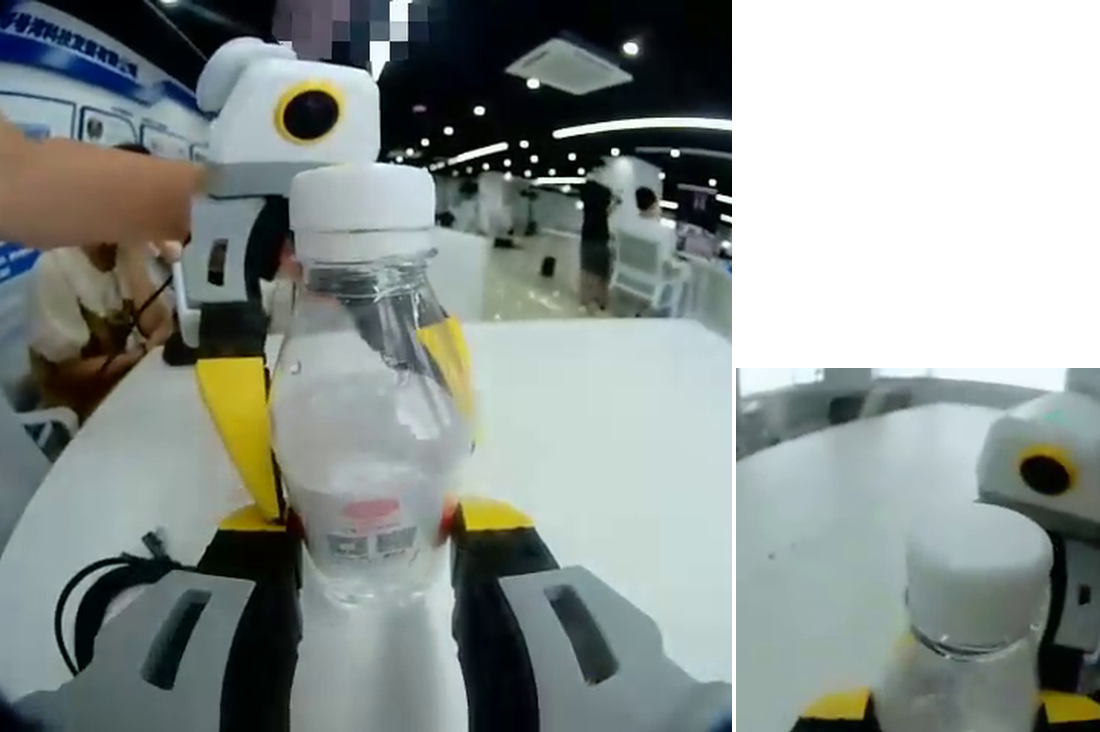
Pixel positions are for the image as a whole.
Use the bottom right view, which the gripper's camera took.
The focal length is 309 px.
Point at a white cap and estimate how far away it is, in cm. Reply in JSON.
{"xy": [977, 577], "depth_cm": 5.9}
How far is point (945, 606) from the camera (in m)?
0.064
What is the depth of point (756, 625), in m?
0.253
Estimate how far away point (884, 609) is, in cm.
29.0
